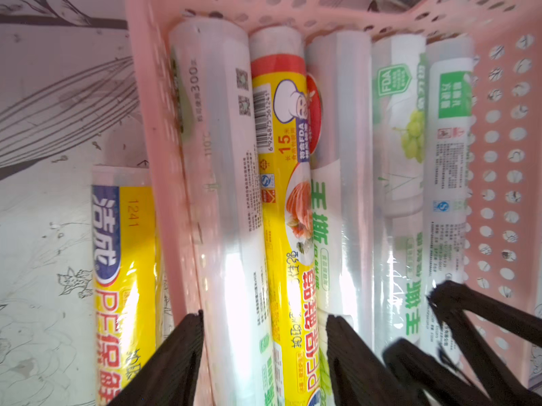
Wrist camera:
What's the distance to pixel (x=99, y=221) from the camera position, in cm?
12.4cm
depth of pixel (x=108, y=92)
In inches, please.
5.7in
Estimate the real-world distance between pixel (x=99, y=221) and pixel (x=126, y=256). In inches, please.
0.9in
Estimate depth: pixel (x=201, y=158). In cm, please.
12.0cm
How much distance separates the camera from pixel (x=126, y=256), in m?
0.128m
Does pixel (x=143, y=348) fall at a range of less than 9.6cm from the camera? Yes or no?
no
